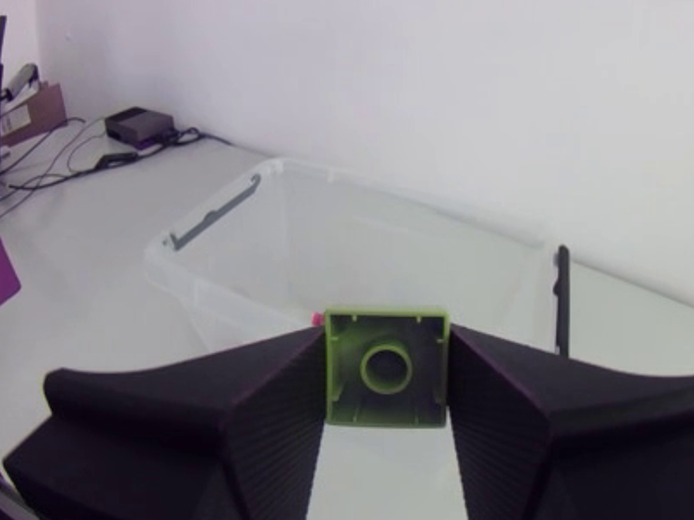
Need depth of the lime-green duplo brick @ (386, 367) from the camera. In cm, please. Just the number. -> 9.7
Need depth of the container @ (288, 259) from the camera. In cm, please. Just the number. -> 42.8
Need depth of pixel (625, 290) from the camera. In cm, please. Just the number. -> 47.1
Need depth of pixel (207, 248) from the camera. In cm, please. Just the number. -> 32.2
